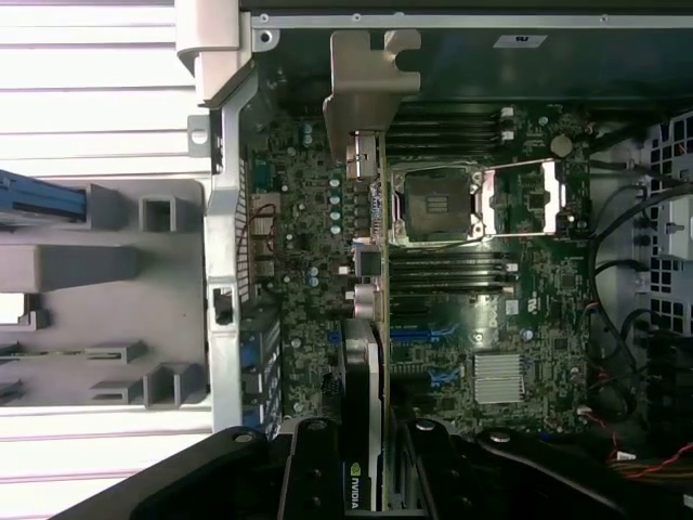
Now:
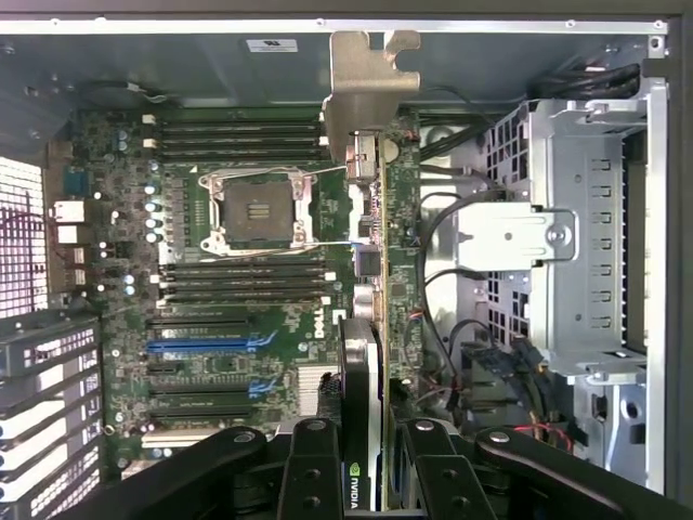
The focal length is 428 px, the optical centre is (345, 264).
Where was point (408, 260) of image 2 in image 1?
[578, 252]
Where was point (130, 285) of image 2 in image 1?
[314, 276]
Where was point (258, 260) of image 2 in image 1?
[436, 252]
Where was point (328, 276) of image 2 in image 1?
[510, 267]
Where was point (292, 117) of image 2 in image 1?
[471, 112]
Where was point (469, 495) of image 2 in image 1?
on the gripper
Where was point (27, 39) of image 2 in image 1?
[319, 33]
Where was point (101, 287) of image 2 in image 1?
[287, 279]
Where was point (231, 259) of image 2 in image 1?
[410, 251]
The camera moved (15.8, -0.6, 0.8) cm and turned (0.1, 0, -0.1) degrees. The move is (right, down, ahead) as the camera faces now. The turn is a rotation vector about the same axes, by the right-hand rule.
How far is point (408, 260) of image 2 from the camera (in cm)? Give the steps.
In image 1: (578, 252)
Lens distortion: small
Without the rotation = (578, 252) rotated by (-0.1, 0, 0.1) degrees = (578, 253)
Disparity in x = 578 - 408 = 170 px
Pixels from centre = 578 - 345 = 233 px
Depth = (focal length · move right - pixels from centre · move ahead) / disparity = (428 · 15.8 - 233 · 0.8) / 170 = (6762.4 - 186.4) / 170 = 6576 / 170 = 38.7 cm
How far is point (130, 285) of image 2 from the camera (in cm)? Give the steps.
In image 1: (314, 276)
Lens distortion: small
Without the rotation = (314, 276) rotated by (-0.1, 0, 0.1) degrees = (314, 277)
Disparity in x = 314 - 130 = 184 px
Pixels from centre = 314 - 345 = -31 px
Depth = (focal length · move right - pixels from centre · move ahead) / disparity = (428 · 15.8 - (-31) · 0.8) / 184 = (6762.4 - (-24.8)) / 184 = 6787.2 / 184 = 36.9 cm
